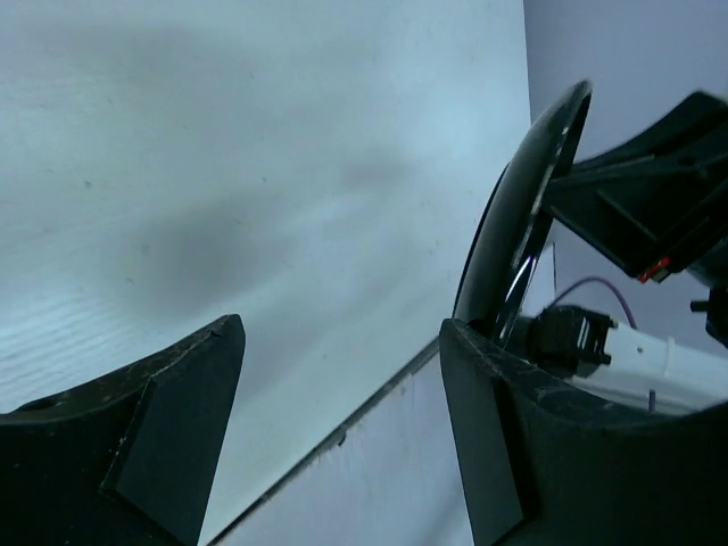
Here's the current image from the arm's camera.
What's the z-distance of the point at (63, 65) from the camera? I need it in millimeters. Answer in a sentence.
Seen from the camera, the point at (63, 65) lies at a depth of 218 mm.
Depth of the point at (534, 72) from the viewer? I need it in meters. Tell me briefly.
The depth of the point at (534, 72) is 0.723 m.
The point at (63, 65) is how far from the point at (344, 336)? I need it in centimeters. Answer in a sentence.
The segment joining the point at (344, 336) and the point at (63, 65) has a length of 27.3 cm.
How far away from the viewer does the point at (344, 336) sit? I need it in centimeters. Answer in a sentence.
The z-distance from the camera to the point at (344, 336) is 39.6 cm.
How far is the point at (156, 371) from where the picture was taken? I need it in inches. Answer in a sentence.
The point at (156, 371) has a depth from the camera of 3.8 in.
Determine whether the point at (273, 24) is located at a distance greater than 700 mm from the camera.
no
